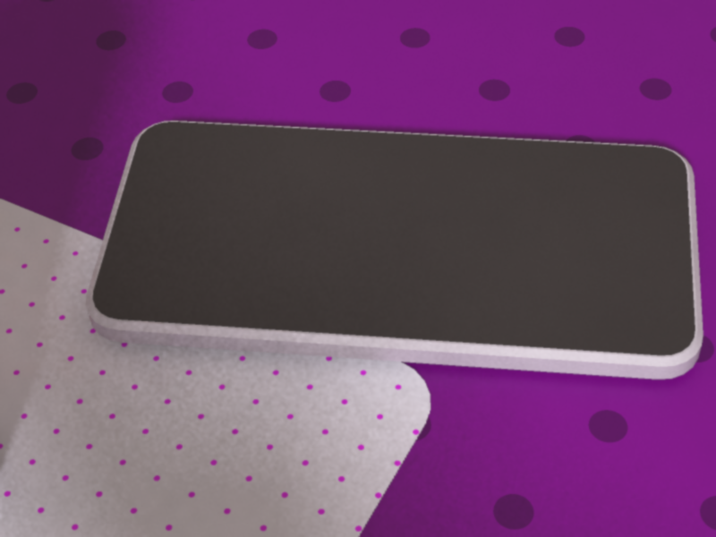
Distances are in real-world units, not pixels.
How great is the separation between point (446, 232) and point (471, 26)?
0.089m

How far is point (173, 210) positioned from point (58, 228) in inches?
1.28

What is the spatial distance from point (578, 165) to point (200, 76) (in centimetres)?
11.3

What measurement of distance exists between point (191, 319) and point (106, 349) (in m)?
0.023

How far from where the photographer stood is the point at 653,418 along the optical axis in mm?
319

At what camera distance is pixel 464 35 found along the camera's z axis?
40.7 cm

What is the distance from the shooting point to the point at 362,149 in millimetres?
366

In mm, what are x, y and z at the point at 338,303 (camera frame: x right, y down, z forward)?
(-5, 8, 333)

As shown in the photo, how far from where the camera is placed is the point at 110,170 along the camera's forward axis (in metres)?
0.377

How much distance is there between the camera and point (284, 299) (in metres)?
0.335

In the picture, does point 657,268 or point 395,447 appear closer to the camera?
point 395,447

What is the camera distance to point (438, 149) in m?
0.365

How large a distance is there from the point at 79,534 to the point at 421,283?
0.099 metres

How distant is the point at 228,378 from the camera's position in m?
0.331

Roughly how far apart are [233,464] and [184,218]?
0.230ft

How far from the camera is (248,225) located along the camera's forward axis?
35.1 cm

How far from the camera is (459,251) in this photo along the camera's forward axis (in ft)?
1.124

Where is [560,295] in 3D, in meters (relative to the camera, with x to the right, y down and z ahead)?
(0.048, 0.007, 0.332)

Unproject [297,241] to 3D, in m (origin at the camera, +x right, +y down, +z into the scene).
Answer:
(-0.015, -0.007, 0.347)

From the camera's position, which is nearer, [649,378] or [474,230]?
[649,378]
